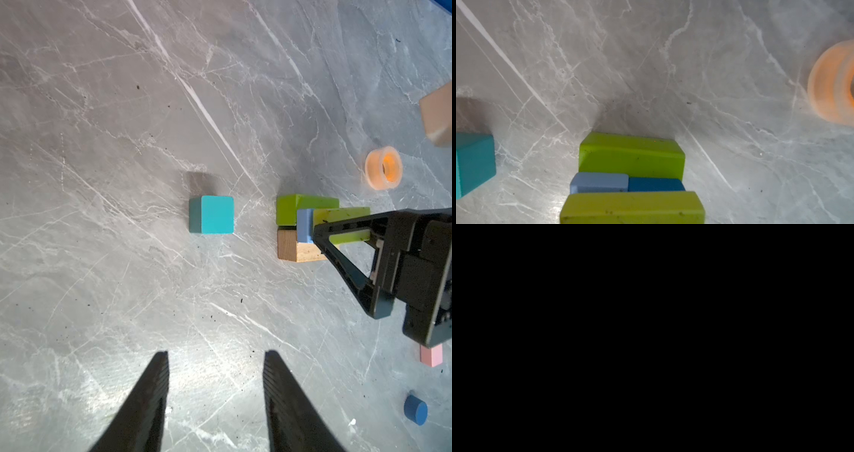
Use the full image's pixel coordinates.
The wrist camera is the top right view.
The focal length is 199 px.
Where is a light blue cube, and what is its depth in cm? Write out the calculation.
Pixel: (599, 182)
Edge pixels: (570, 183), (628, 181)
Apparent span = √((628 - 570)² + (183 - 181)²) = 58 px
Real span ≈ 3.0 cm
Distance from the camera = focal length · real span / apparent span = 199 · 3.0 / 58 = 10.3 cm
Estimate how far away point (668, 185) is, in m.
0.11
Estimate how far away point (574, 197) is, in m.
0.09
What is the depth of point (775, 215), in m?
0.15
